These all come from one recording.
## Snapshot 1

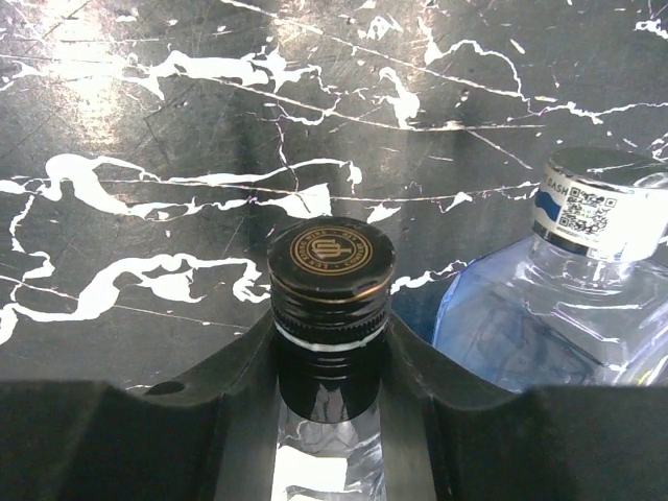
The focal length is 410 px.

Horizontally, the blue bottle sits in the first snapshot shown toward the right.
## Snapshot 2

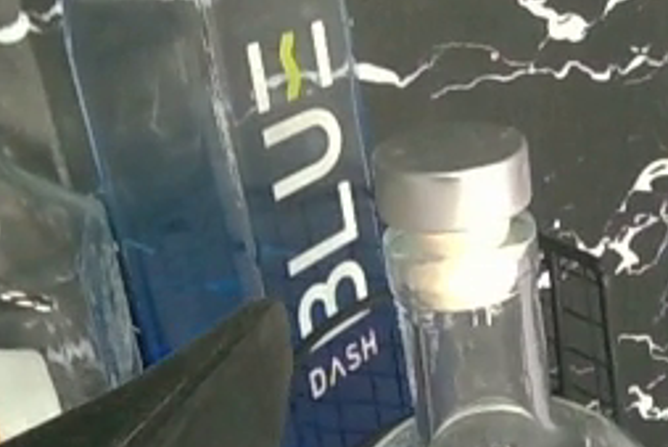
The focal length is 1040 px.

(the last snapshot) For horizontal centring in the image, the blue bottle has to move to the right.
